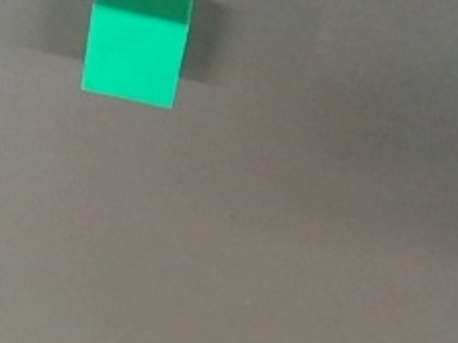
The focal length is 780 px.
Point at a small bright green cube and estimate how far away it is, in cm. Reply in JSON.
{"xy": [137, 37], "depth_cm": 28.1}
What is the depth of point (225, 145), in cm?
34.6
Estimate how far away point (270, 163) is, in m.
0.351
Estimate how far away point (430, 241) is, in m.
0.377
